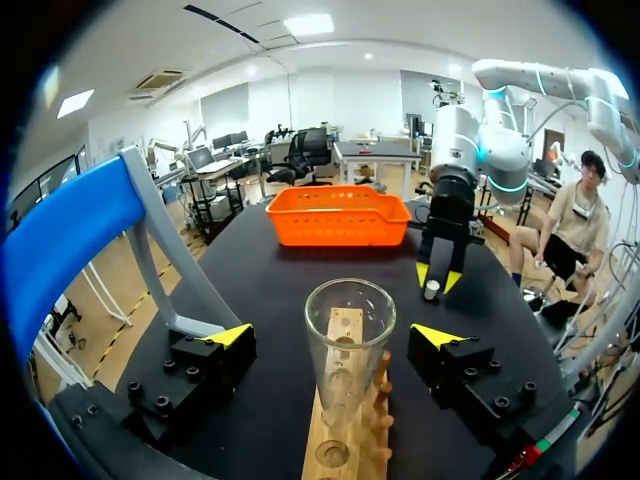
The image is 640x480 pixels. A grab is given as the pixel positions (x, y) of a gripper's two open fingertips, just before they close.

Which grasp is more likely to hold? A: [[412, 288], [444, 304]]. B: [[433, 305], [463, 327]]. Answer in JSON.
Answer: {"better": "A", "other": "misses"}

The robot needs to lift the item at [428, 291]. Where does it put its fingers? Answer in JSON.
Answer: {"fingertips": [[420, 289], [439, 298]]}

